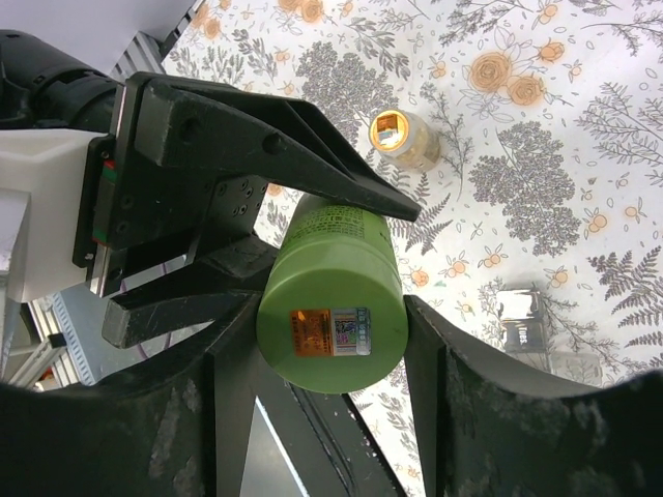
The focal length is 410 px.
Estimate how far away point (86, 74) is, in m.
0.18
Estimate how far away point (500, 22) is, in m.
0.40
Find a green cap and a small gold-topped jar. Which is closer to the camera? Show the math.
Green cap: pixel (332, 295), depth ≈ 12.5 cm
Small gold-topped jar: pixel (404, 140), depth ≈ 35.1 cm
Comparison: 12.5 < 35.1
Answer: green cap
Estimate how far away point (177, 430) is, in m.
0.07
